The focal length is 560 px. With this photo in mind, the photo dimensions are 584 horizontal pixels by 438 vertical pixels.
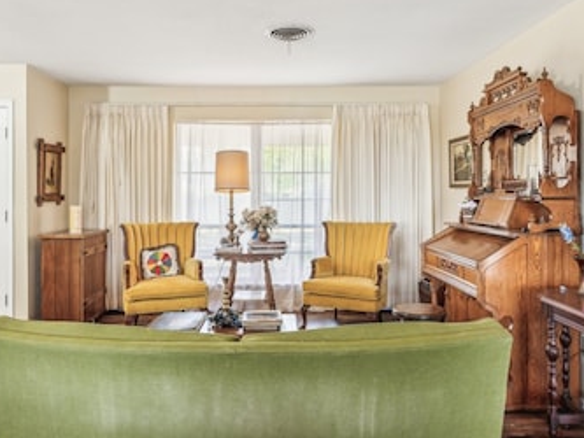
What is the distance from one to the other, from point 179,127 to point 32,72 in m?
1.44

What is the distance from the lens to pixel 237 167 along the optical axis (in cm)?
502

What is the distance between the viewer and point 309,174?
229 inches

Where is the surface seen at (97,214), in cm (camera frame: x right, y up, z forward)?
(-197, 4, 566)

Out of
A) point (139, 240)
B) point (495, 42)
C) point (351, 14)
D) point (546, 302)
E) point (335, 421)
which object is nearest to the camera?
point (335, 421)

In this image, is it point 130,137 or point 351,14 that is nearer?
point 351,14

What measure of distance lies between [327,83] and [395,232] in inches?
64.3

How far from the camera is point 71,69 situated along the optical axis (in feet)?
16.3

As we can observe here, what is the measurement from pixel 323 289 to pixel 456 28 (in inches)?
90.1

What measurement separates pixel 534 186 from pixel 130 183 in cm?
383

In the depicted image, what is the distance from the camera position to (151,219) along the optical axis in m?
5.69

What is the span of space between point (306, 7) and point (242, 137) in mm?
2495

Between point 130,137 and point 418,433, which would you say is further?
point 130,137

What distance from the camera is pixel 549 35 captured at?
3.54 meters

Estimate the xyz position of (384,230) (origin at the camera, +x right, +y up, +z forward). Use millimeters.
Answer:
(872, -111, 5259)

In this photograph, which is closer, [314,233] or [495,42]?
[495,42]

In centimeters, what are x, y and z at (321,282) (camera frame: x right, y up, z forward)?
(26, -56, 482)

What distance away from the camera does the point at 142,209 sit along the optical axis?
18.6 feet

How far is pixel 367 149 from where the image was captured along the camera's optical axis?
5.71 meters

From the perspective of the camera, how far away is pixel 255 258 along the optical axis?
474cm

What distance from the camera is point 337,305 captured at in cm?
476

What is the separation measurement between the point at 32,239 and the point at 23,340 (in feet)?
11.2

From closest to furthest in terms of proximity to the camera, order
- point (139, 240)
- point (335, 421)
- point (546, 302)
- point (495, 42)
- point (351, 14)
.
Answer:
1. point (335, 421)
2. point (546, 302)
3. point (351, 14)
4. point (495, 42)
5. point (139, 240)
